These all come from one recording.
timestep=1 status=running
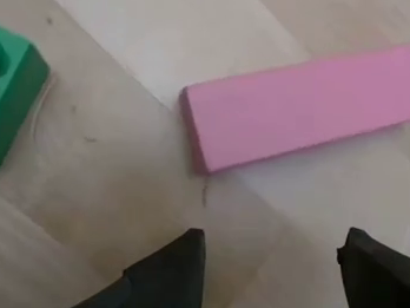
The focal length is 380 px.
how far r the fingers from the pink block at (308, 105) 4.0cm.
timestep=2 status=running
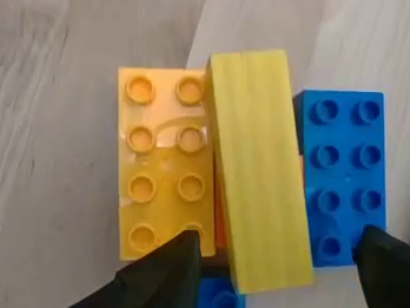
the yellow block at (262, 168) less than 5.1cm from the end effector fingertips Yes.
